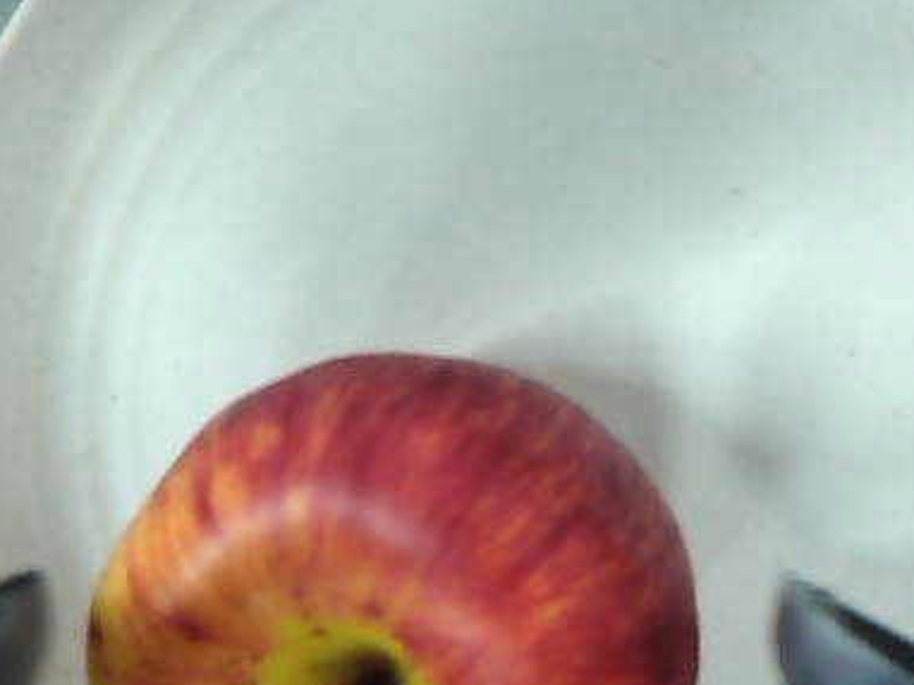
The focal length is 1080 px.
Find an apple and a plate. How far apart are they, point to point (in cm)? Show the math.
Apple: pixel (395, 609), depth ≈ 10.8 cm
Plate: pixel (757, 132), depth ≈ 16.4 cm
Gap in the image plane ≈ 8.1 cm
Depth gap = 16.4 - 10.8 = 5.6 cm
Straight-line distance = sqrt(gap in the image plane^2 + depth gap^2) = sqrt(8.1^2 + 5.6^2) = 9.8 cm
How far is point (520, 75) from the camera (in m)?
0.174
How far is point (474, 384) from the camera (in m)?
0.119
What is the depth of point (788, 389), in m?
0.161
